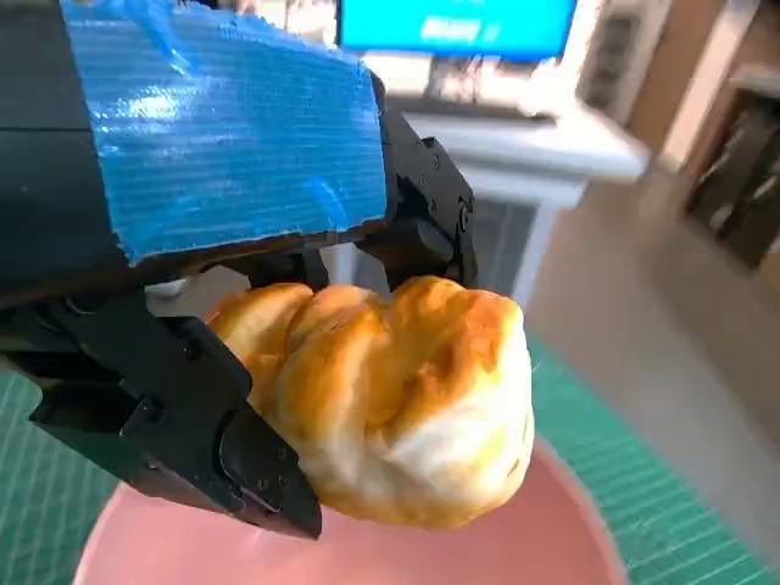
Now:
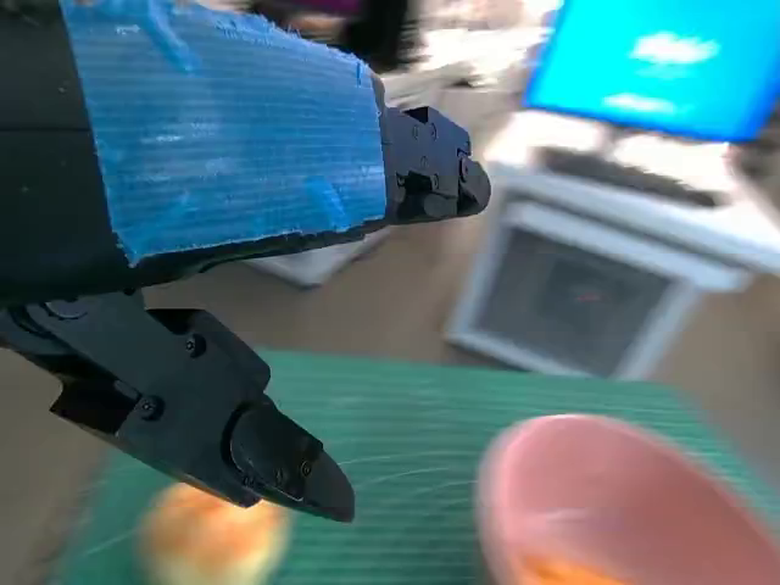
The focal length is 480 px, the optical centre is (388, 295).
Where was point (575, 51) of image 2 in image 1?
out of view
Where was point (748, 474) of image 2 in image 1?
[586, 382]
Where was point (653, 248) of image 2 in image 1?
[499, 176]
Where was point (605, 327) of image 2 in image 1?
[479, 269]
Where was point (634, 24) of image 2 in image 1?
out of view
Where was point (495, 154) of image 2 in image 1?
hidden
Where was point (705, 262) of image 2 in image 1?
[550, 180]
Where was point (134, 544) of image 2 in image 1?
out of view
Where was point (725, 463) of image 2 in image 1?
[562, 377]
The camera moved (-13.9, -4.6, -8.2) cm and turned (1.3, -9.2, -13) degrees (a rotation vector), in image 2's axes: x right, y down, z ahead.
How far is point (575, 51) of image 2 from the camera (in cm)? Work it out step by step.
In image 1: out of view, so can't triangulate
Depth by eye ≈ 92.8 cm
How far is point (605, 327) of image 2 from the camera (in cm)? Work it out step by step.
In image 1: (479, 269)
Lens distortion: small
Corrected for the turn = (479, 269) rotated by (-1.3, 9.2, 13) degrees = (564, 310)
Disparity in x = 564 - 605 = -41 px
Pixels from centre = 564 - 388 = 176 px
Depth = (focal length × move right - pixels from centre × move ahead) / disparity = (480 × (-13.9) - 176 × (-8.2)) / (-41) = (-6672 - (-1443.2)) / (-41) = -5228.8 / (-41) = 127.5 cm
